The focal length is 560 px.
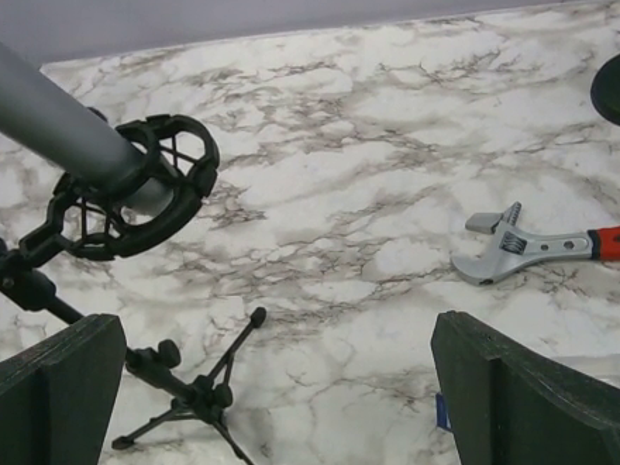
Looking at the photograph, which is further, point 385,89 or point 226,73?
point 226,73

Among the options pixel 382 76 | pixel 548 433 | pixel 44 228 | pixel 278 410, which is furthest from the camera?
pixel 382 76

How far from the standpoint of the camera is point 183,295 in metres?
0.618

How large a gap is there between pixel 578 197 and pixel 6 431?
556 millimetres

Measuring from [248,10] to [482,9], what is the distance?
0.333 m

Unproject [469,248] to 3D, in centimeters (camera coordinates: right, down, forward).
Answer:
(15.7, 1.6, 54.7)

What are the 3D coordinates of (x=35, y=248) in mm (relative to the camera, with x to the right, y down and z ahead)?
(-147, 9, 293)

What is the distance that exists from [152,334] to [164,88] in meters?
0.420

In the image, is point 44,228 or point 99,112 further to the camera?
point 99,112

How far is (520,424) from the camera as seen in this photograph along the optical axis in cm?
9.3

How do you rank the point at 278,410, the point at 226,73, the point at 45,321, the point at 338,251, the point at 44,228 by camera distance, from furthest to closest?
the point at 226,73
the point at 45,321
the point at 338,251
the point at 278,410
the point at 44,228

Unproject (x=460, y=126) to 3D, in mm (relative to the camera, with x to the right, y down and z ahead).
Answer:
(171, -121, 637)

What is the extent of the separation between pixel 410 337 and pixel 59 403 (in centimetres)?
43.6

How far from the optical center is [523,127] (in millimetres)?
610

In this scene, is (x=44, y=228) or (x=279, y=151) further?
(x=279, y=151)

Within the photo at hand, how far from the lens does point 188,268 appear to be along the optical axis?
63.8 cm

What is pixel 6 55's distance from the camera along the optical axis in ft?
0.733

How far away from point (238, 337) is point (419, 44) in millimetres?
454

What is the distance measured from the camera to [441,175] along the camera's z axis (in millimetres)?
606

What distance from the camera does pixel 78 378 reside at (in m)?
0.116

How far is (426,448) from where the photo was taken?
0.455m

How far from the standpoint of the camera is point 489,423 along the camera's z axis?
0.351ft
